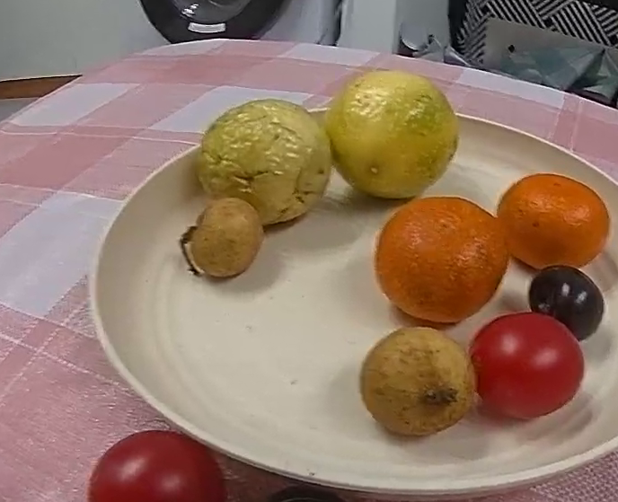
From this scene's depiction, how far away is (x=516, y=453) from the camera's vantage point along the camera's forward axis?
0.124 meters

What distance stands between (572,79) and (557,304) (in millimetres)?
1521

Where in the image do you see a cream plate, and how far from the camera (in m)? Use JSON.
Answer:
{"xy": [217, 374], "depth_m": 0.156}

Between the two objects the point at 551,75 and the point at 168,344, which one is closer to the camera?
the point at 168,344

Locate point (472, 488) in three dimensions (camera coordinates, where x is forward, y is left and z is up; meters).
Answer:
(0.095, -0.031, -0.045)

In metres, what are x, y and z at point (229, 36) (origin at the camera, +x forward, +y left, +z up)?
(1.315, 0.213, 0.553)

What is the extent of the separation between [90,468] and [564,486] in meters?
0.130

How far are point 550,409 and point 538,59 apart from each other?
1.612 m

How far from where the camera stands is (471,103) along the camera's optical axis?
1.118ft

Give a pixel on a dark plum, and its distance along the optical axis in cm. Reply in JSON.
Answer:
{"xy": [568, 302], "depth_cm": 14.7}

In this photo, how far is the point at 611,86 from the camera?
4.539 ft

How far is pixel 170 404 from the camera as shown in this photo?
0.433 feet

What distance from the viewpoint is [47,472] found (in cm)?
13.7

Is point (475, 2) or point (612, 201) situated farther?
point (475, 2)

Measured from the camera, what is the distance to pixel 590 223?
0.167 metres

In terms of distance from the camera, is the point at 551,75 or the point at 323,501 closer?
the point at 323,501

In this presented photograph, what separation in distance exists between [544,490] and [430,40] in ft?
4.100

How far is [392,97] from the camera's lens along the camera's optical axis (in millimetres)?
198

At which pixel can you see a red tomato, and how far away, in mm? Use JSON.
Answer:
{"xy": [527, 365], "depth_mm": 122}

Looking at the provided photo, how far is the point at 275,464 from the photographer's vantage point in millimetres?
104
